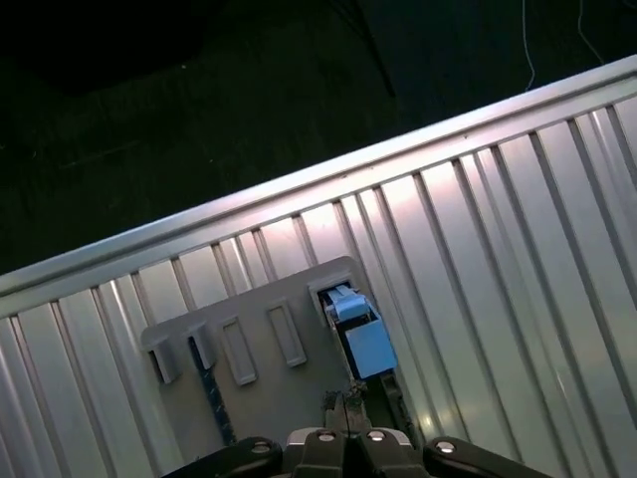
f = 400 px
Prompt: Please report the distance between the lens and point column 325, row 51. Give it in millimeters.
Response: Its depth is about 1192 mm.

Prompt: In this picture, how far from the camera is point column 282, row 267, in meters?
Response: I'd estimate 0.365 m.

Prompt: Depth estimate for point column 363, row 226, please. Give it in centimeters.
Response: It's about 36.8 cm away.

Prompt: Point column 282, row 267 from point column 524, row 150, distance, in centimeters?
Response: The distance is about 25.4 cm.

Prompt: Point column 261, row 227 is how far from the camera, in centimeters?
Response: Approximately 36.6 cm.

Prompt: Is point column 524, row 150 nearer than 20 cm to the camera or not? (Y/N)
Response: N

